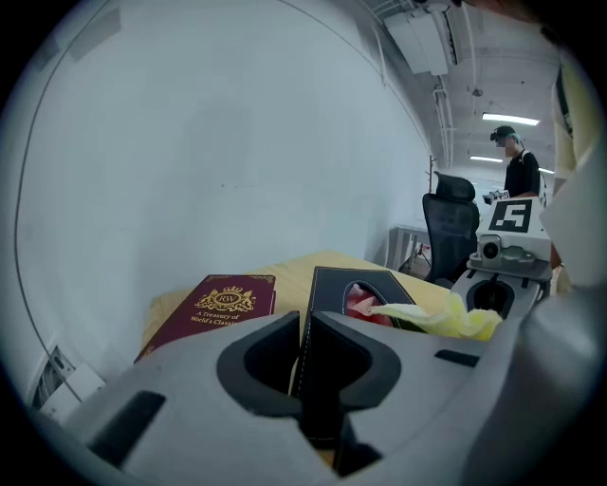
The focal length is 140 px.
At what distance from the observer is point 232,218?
0.394 m

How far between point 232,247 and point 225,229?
59 millimetres

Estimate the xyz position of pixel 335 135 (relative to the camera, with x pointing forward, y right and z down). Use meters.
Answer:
(0.567, 0.147, -0.500)

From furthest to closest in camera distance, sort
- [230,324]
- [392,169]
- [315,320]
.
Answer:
[392,169]
[230,324]
[315,320]

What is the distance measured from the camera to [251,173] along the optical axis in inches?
15.75

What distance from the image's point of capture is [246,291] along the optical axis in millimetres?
233

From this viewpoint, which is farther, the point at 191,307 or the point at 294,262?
the point at 294,262

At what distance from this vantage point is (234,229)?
404mm

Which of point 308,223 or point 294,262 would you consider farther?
point 308,223

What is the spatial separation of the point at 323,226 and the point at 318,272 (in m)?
0.460

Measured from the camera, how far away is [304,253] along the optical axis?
0.564 meters

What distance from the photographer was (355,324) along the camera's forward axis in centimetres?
8.1

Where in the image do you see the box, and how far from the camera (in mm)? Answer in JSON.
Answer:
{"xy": [327, 285], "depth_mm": 168}

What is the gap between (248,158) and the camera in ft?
1.259

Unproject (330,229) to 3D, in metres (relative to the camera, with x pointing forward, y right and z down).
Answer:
(0.665, 0.127, -0.063)

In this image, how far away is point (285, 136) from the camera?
434mm

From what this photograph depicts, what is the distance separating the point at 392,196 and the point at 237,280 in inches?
49.79

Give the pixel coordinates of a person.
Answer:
(519,171)

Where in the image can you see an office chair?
(450, 223)

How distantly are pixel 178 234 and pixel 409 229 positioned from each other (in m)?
1.487
